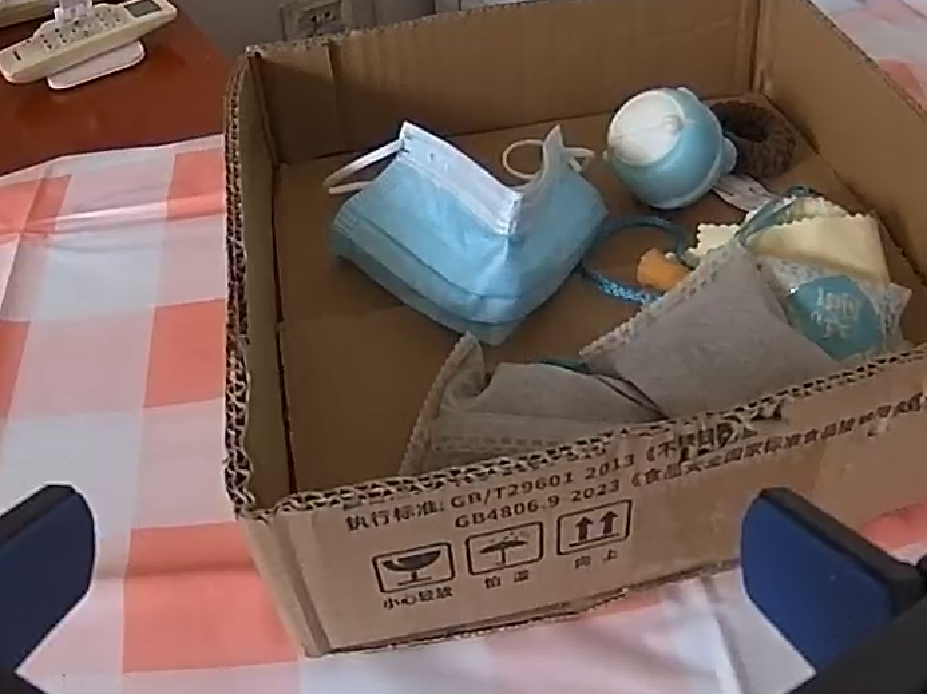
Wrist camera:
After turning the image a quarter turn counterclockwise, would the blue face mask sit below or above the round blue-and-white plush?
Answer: Below
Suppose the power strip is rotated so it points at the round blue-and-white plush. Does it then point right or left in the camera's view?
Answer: Right
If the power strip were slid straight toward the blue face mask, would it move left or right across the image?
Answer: Right
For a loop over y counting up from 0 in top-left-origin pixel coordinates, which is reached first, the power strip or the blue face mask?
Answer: The power strip
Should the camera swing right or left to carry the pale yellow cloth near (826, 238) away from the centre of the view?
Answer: Left
